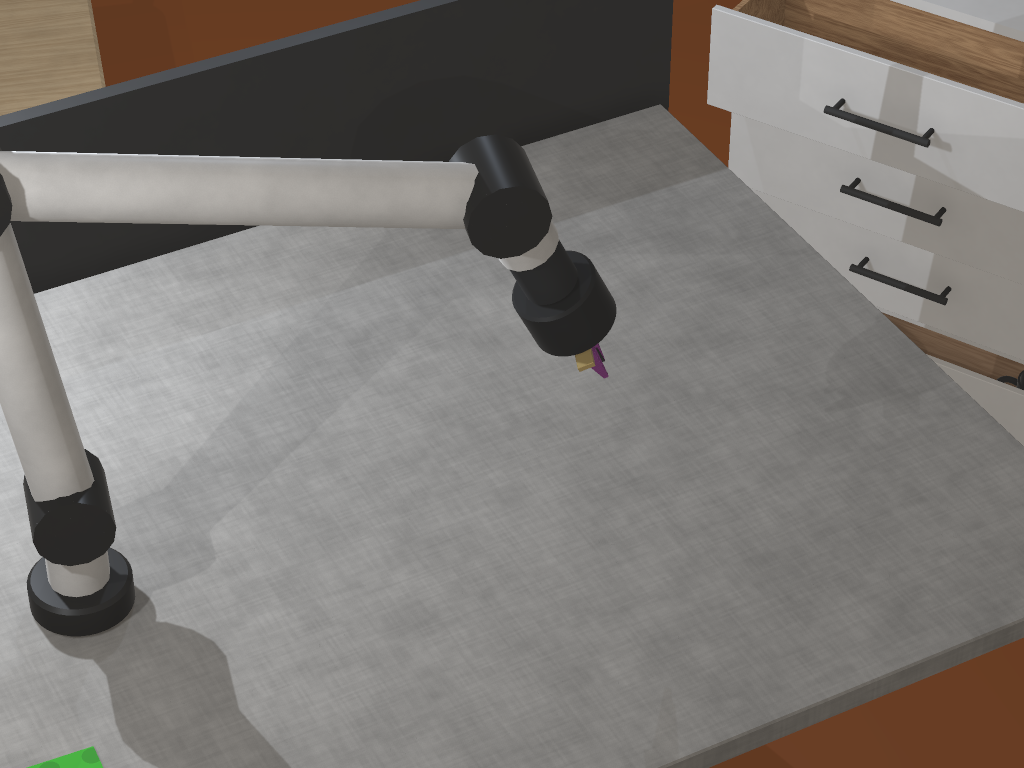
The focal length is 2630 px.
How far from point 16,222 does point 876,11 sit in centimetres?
134.0

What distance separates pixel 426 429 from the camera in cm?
270.4

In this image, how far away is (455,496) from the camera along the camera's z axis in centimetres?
262.4

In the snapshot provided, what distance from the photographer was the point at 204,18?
201.00 inches

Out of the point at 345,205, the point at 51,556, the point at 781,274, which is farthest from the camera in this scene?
the point at 781,274

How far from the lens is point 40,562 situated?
249.9 cm

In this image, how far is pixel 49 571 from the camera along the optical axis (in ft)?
8.066

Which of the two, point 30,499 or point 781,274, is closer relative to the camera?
point 30,499

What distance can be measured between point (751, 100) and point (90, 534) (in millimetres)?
1447

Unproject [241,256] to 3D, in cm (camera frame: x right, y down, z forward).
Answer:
(-30.2, -14.2, 293.7)

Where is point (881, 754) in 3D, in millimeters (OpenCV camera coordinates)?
(506, 508, 3607)

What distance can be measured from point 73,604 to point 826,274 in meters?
0.941

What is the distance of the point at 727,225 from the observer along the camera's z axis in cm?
298.2

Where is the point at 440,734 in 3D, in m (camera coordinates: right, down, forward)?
(-0.064, 0.316, 2.373)

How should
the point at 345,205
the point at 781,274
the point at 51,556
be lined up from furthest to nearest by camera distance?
the point at 781,274, the point at 51,556, the point at 345,205

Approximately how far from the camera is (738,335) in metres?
2.825

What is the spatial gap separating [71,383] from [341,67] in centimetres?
46.8

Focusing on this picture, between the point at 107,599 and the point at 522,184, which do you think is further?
the point at 107,599

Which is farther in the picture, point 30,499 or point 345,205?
point 30,499

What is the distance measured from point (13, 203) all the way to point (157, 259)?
759mm

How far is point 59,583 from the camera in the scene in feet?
8.058

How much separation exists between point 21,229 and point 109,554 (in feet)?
1.576

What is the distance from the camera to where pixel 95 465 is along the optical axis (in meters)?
2.439
